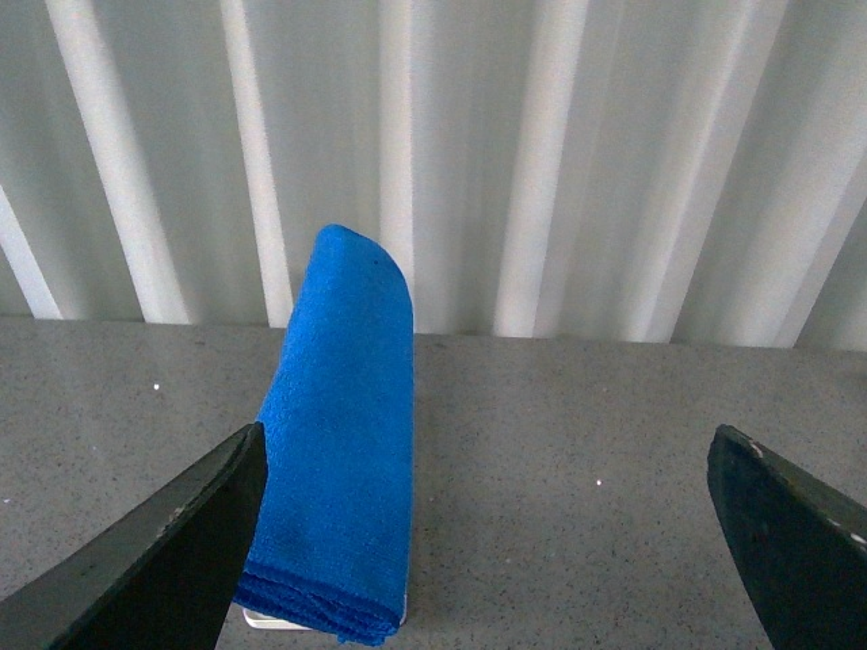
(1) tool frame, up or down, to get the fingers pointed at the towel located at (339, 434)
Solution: Down.
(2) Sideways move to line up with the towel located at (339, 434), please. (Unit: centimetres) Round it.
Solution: Left by 6 cm.
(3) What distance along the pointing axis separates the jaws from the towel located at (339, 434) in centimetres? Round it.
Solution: 16 cm.
